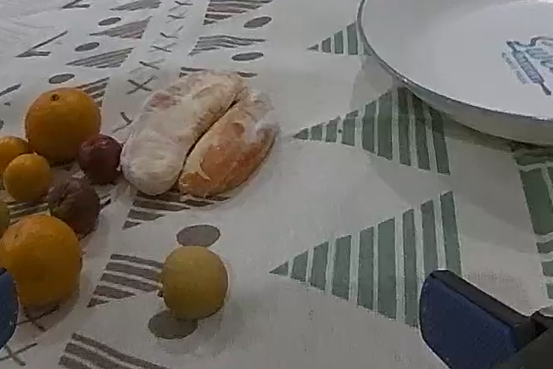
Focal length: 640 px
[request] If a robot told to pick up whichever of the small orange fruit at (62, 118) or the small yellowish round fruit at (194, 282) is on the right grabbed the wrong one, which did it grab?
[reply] the small orange fruit
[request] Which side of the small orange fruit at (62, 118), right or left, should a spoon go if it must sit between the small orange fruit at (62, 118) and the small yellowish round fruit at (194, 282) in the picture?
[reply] right
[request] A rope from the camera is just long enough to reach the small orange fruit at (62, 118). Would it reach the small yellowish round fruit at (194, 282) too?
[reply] yes
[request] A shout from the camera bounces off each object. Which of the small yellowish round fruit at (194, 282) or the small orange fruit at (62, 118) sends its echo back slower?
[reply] the small orange fruit
